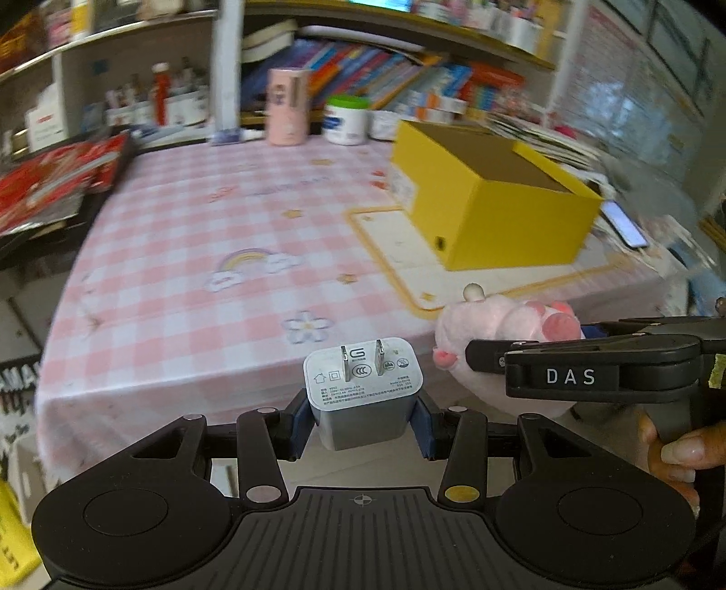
<question>What's the distance between pixel column 408, row 320 and the tabletop at pixel column 191, row 218, in mm? No need to be exact. Leave out the unit.</question>
<answer>312</answer>
<question>What's the distance between the grey charger plug at pixel column 363, row 390 and pixel column 441, row 38, in mm? No need to be exact. Leave out the unit.</question>
<answer>1061</answer>
<question>What's the distance between pixel column 555, row 275 and pixel column 543, row 327, in mm? No need to be exact. Leave out the unit.</question>
<answer>327</answer>
<question>What's the distance between pixel column 215, row 388 and pixel column 398, row 44, in mm? No need to be exact. Leave out the unit.</question>
<answer>863</answer>
<question>Looking at this photo, what's the depth of the grey charger plug at pixel column 363, row 390, in mm? No need to be exact. Leave out the unit.</question>
<answer>115</answer>
<question>For pixel column 215, row 388 and pixel column 555, row 275, whose distance to the camera is larger?</question>
<answer>pixel column 555, row 275</answer>
<question>For this photo, is pixel column 441, row 38 or the tabletop at pixel column 191, row 218 closer to the camera?</question>
<answer>tabletop at pixel column 191, row 218</answer>
